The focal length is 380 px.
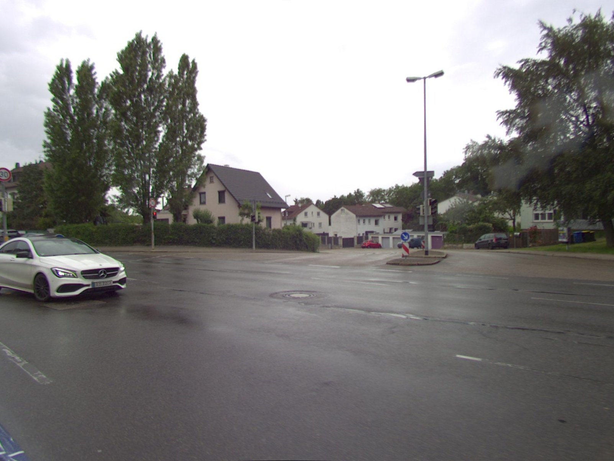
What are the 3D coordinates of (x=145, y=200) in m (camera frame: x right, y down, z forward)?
(-13.58, -2.41, 31.52)

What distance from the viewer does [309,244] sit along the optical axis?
3924 cm

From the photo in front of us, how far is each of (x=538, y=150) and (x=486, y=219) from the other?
21.1 m

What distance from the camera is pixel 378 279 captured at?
1248cm

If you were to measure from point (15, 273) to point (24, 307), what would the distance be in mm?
1378

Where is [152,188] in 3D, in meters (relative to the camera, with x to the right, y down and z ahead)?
(-12.47, -3.28, 30.24)

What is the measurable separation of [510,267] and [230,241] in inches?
840

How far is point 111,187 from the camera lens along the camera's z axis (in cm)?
3575

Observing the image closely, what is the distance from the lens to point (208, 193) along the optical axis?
143 ft

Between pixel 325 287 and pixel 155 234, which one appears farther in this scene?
pixel 155 234

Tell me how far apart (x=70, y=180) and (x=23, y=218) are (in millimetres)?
10221

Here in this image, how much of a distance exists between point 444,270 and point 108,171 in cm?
3009

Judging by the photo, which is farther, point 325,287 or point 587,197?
point 587,197

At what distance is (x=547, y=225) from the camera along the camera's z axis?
45.8 metres

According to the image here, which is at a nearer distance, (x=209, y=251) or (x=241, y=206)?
(x=209, y=251)

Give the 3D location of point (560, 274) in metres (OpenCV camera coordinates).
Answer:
(8.40, 1.43, 13.16)

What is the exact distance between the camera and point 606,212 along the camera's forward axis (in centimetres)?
2485

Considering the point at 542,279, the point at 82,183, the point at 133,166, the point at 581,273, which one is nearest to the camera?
the point at 542,279

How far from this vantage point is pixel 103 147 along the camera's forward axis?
32.0m

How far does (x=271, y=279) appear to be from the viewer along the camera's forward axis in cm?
1212

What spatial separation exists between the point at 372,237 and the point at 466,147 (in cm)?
4400

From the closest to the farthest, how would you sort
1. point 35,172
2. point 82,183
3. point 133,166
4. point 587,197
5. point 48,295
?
point 48,295
point 587,197
point 133,166
point 82,183
point 35,172

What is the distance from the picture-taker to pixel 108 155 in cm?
3411
